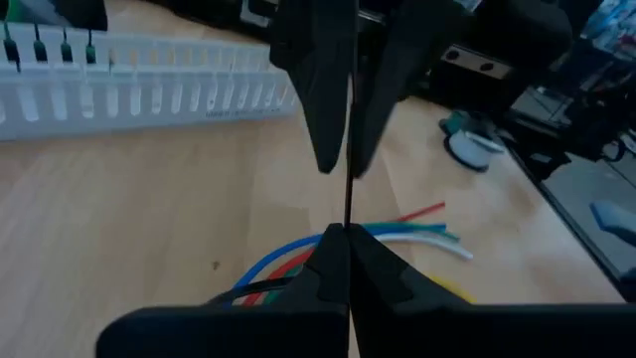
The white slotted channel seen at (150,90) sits 22.2 centimeters from the camera.
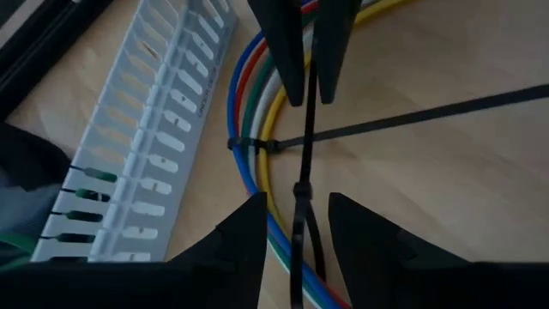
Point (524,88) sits 13.4 centimeters from the camera.
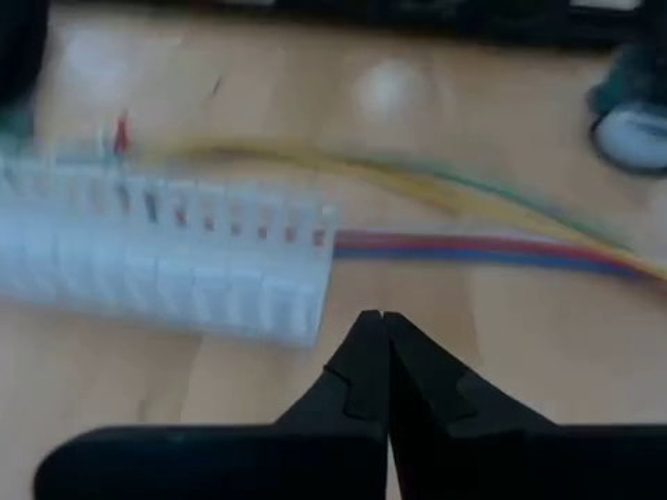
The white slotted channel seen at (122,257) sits 17.5 centimeters from the camera.
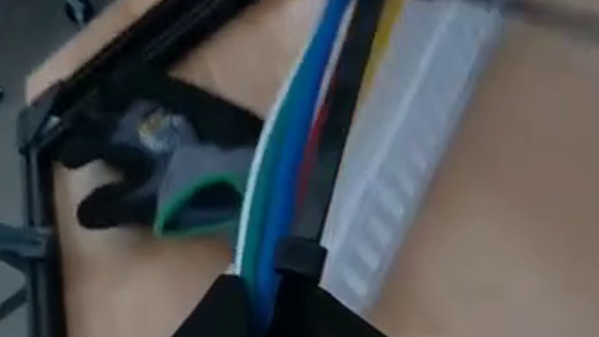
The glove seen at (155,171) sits 38.1 centimeters from the camera.
